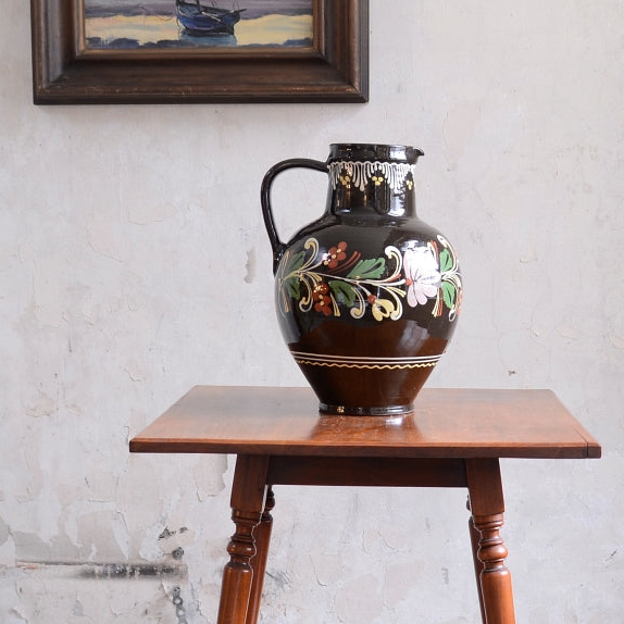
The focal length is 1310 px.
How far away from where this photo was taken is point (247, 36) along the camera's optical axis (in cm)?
250

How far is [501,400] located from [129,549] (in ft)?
3.04

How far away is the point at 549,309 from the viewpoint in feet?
8.19

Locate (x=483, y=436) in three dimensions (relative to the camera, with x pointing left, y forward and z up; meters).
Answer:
(-0.22, 1.68, -0.16)

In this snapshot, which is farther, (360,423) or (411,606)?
(411,606)

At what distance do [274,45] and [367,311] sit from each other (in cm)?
90

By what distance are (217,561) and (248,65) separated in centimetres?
96

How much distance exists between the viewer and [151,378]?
2566 mm

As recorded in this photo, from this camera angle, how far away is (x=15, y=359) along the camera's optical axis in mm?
2589

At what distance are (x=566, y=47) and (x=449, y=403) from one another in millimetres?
848

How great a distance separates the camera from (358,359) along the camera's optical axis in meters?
1.79

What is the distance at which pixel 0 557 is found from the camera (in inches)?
103

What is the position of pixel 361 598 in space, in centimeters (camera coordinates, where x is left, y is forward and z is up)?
(-10, 254, -56)

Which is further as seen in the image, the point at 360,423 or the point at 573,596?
the point at 573,596

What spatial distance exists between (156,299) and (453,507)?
0.71 meters

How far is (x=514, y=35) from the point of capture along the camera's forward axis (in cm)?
248

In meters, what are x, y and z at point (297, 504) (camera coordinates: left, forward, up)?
(0.03, 2.55, -0.38)

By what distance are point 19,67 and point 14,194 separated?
238mm

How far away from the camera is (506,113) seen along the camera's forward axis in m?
2.49

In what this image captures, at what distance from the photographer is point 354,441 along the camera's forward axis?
165cm
